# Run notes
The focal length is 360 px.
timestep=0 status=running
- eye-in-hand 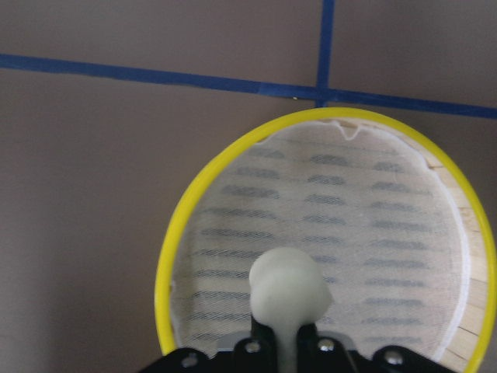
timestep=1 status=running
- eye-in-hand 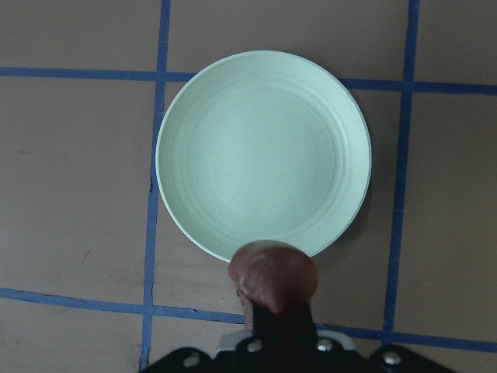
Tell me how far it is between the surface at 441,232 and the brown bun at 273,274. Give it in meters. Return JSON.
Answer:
{"answer_m": 0.264}
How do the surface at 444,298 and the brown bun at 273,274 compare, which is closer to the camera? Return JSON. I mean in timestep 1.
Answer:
{"answer": "brown bun at 273,274"}
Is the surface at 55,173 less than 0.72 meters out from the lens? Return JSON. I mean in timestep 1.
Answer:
{"answer": true}
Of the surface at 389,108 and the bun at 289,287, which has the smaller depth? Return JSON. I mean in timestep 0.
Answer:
{"answer": "bun at 289,287"}
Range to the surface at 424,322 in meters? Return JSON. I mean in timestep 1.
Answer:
{"answer_m": 0.345}
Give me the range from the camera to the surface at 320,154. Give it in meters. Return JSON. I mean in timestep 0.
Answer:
{"answer_m": 0.255}
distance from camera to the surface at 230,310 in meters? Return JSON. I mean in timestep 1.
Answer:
{"answer_m": 0.367}
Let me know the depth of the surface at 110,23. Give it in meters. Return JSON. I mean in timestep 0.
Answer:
{"answer_m": 0.256}
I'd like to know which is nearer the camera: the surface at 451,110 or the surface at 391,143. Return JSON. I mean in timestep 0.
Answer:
{"answer": "surface at 391,143"}
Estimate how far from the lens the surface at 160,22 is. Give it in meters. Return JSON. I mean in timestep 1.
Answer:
{"answer_m": 0.364}
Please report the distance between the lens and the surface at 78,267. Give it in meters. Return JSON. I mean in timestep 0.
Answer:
{"answer_m": 0.246}
